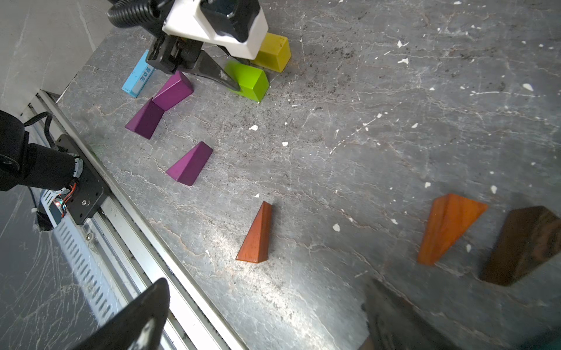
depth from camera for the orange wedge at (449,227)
Roughly 15.8 centimeters from the viewpoint.
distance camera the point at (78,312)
Maybe 27.3 centimeters.
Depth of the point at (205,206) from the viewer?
It's about 26.2 centimeters away.
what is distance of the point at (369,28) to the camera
That's 26.2 centimeters.
